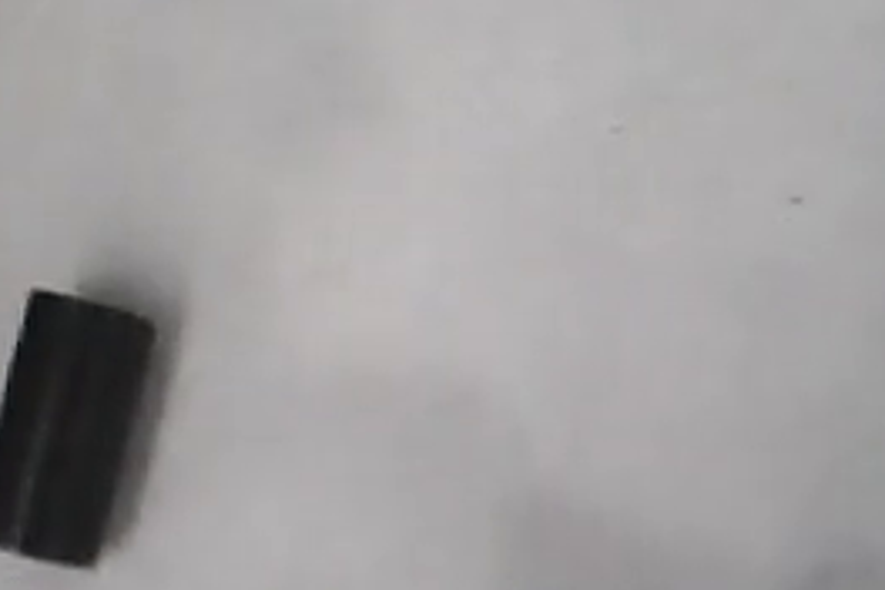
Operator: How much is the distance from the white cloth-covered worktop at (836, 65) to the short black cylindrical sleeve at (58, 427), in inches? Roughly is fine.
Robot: 4 inches.
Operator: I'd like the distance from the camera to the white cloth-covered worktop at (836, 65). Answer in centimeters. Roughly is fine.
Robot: 21 centimeters.
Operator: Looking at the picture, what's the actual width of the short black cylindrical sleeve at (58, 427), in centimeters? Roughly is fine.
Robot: 2 centimeters.
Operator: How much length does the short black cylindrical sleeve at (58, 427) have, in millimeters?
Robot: 34 millimeters.
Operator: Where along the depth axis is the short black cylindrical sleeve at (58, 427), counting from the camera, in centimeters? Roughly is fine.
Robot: 21 centimeters.
